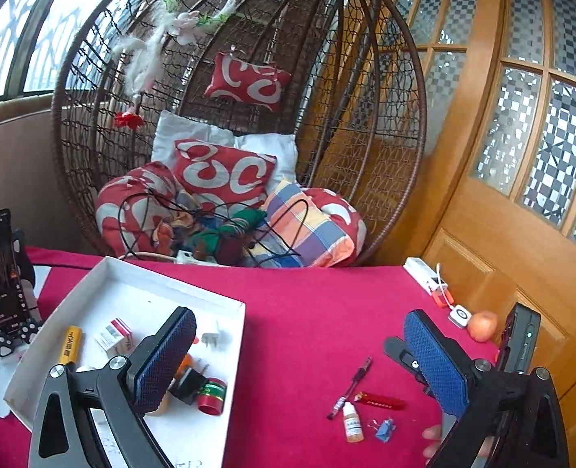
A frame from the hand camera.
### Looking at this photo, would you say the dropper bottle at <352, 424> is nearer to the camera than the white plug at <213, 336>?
Yes.

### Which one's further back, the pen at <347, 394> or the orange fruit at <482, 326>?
The orange fruit.

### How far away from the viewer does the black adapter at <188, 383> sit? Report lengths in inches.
8.9 inches.

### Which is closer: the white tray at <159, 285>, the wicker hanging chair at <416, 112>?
The white tray.

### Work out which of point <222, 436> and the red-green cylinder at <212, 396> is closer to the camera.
Point <222, 436>.

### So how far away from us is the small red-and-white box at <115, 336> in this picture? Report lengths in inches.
9.3 inches.

